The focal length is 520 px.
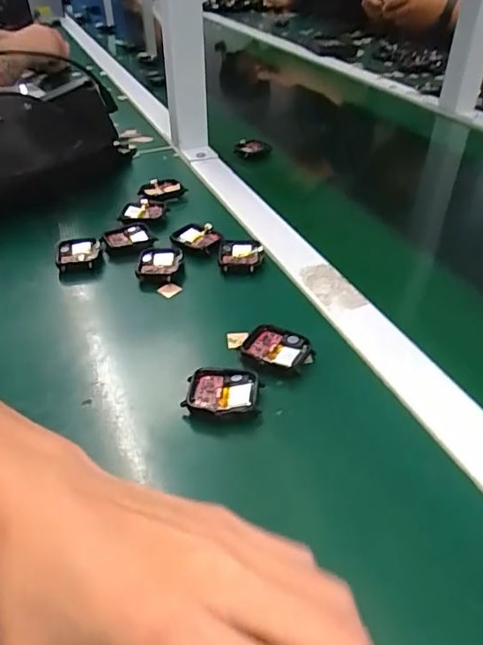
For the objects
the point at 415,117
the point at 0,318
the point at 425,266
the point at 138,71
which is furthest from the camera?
the point at 415,117

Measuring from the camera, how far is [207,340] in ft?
1.47

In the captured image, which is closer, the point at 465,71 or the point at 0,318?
the point at 0,318

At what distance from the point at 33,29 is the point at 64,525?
0.92 metres

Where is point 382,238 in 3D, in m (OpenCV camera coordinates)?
(0.288, -0.171, 1.055)

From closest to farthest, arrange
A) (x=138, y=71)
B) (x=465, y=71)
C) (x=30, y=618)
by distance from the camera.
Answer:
(x=30, y=618) < (x=465, y=71) < (x=138, y=71)

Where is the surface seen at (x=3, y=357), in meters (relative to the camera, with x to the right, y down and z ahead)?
(-0.173, 0.026, 0.375)

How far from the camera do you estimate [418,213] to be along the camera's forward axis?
919 millimetres

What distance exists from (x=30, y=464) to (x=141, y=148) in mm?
540

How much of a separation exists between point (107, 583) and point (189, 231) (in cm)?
35.8

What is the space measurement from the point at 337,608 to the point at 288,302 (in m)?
0.27

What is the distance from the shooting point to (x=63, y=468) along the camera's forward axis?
0.22 m

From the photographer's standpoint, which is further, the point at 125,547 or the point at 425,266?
the point at 425,266

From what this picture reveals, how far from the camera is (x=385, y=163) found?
1.40 m

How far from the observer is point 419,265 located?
99.0 centimetres

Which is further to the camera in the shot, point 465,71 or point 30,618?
point 465,71

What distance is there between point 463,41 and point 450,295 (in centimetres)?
46.9

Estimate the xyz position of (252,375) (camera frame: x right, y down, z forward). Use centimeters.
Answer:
(0.7, 3.4, 33.0)

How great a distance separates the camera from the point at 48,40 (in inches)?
36.42

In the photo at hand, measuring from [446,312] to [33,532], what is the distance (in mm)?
1004

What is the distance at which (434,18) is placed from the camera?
1.20 meters

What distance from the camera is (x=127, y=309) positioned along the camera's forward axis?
44.5 cm

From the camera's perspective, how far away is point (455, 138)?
0.82 metres
